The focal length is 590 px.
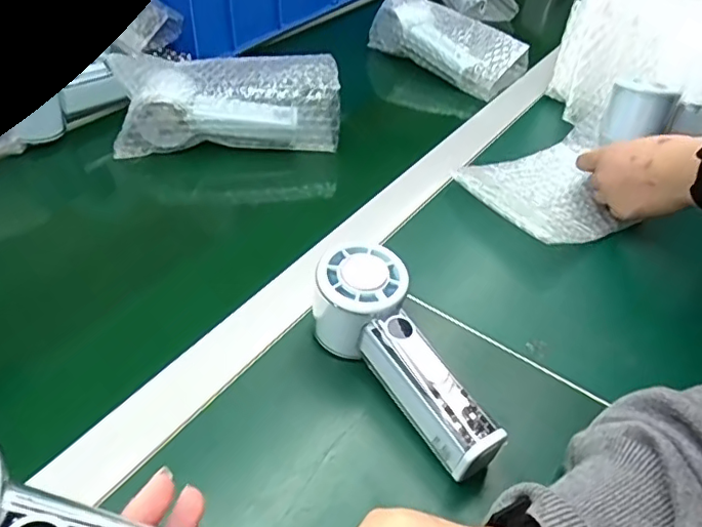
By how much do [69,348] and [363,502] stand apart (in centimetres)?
77.5

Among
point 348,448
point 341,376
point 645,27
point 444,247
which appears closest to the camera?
point 348,448

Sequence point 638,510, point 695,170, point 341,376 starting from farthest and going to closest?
point 695,170 → point 341,376 → point 638,510

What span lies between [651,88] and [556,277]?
18.7 cm

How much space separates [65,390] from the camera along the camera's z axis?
94.4cm

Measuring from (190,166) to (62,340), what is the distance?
0.51m

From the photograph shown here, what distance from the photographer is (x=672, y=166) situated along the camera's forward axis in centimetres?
45.5

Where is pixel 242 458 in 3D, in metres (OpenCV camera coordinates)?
(-0.061, 0.110, 0.331)

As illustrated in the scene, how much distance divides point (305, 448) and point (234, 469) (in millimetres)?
42

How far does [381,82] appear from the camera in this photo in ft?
2.68

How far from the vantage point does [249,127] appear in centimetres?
55.6

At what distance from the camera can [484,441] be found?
0.31m

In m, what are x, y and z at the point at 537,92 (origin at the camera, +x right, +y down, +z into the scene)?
(0.228, -0.208, 0.716)

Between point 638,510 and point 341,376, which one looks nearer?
point 638,510

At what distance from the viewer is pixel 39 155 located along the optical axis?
560 mm

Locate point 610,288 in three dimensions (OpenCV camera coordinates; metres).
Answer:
(0.236, 0.023, 0.534)

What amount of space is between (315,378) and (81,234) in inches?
26.96

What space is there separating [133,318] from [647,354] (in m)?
0.76

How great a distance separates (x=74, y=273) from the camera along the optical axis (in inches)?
36.53

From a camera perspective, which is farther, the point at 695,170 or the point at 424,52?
the point at 424,52

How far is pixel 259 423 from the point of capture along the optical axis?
34.4 centimetres

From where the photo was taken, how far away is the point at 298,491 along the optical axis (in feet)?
1.06

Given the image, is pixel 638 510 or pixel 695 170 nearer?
pixel 638 510
